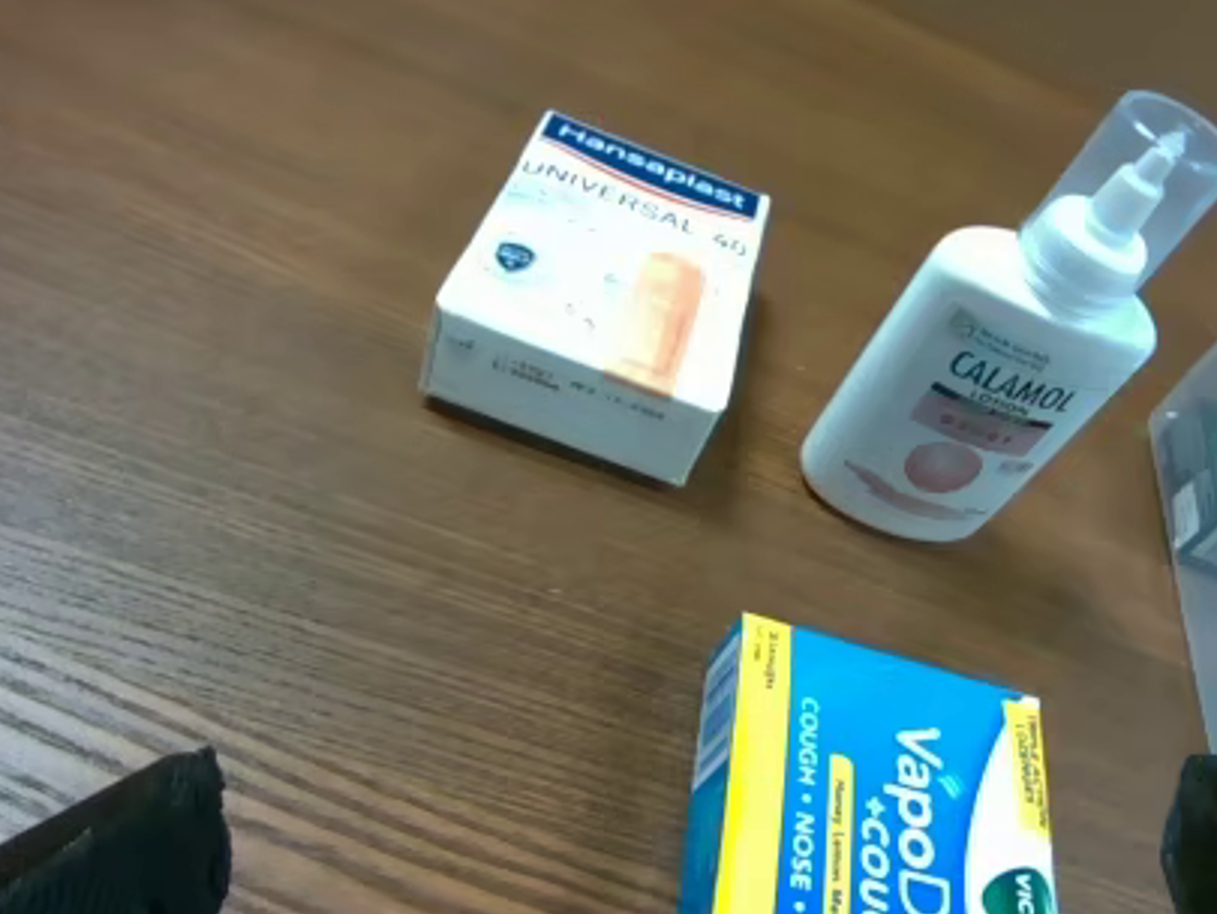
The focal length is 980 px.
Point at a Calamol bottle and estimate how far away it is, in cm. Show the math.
Position in the image: (1011, 341)
Edge pixels: (843, 509), (1209, 128)
Span in pixels = sqrt((1209 - 843)^2 + (509 - 128)^2) = 528 px
Actual span ≈ 13.9 cm
Depth = focal length * actual span / span in pixels = 980 * 13.9 / 528 = 25.8 cm
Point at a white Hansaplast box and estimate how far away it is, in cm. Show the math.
Position in the image: (590, 308)
Edge pixels: (470, 245), (740, 346)
Span in pixels = sqrt((740 - 470)^2 + (346 - 245)^2) = 288 px
Actual span ≈ 7.9 cm
Depth = focal length * actual span / span in pixels = 980 * 7.9 / 288 = 26.9 cm
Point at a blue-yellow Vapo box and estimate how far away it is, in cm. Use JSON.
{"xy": [869, 846], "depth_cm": 20.3}
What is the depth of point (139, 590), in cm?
21.7
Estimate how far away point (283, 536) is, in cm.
23.6
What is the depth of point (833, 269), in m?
0.38
